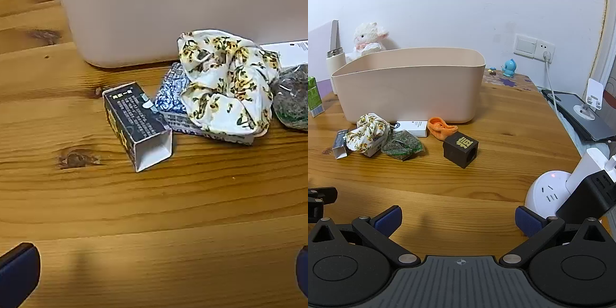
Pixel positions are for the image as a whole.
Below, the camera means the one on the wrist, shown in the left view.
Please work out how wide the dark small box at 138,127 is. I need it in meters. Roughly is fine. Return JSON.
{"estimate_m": 0.03}
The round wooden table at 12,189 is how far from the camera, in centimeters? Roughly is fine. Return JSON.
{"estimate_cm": 22}
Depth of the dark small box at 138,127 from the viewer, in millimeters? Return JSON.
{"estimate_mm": 219}
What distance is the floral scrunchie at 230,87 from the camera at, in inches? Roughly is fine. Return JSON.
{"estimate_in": 9}
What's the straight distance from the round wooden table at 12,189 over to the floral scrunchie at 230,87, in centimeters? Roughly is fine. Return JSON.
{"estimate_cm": 14}
